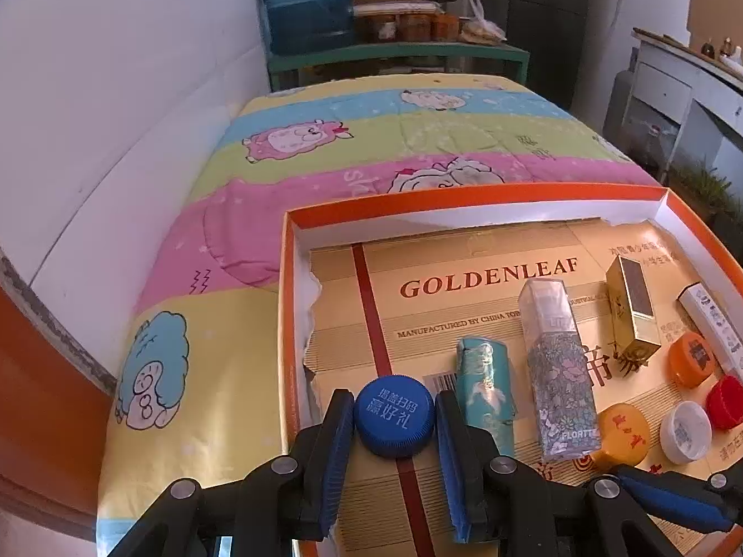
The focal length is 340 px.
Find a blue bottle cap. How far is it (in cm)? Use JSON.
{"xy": [395, 415], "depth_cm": 11.7}
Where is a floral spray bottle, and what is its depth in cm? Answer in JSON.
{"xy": [559, 369], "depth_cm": 12.2}
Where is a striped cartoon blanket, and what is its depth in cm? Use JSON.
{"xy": [404, 136], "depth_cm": 31.3}
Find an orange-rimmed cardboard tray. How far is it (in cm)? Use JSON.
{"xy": [459, 194], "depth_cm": 18.9}
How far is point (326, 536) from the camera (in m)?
0.066
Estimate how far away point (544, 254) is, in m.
0.195
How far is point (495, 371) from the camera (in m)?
0.130
